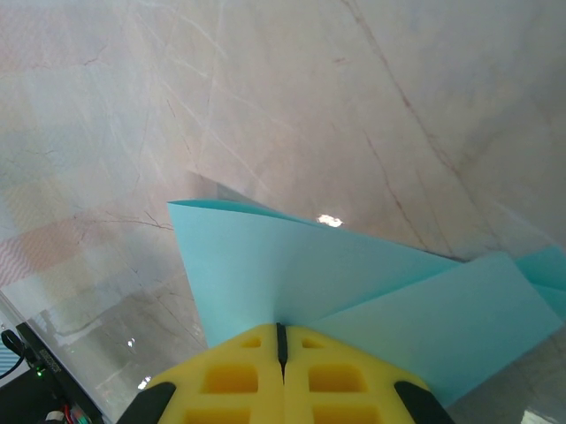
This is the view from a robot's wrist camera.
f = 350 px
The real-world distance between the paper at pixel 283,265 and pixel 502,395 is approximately 4.8 cm.
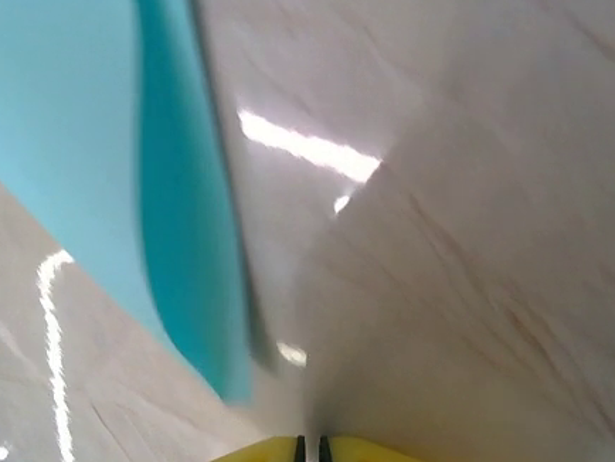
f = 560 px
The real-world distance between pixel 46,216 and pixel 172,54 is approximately 4.2 cm.
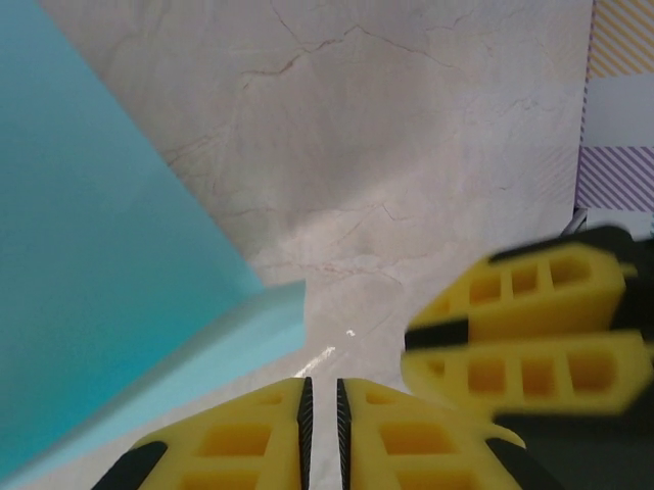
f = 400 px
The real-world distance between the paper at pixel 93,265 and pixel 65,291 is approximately 1.0 cm.
